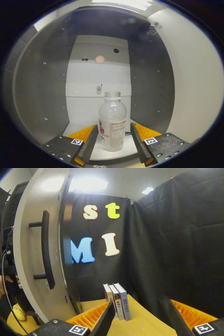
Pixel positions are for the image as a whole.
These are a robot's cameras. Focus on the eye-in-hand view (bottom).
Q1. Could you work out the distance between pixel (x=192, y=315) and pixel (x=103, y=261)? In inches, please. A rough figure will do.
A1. 44 in.

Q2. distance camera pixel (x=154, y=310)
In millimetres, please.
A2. 942 mm.

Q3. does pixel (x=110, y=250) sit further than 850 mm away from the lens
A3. Yes.

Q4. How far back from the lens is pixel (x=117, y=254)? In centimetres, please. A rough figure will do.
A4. 122 cm.

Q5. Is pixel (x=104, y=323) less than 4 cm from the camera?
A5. No.

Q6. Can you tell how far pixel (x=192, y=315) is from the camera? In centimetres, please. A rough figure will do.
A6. 8 cm.

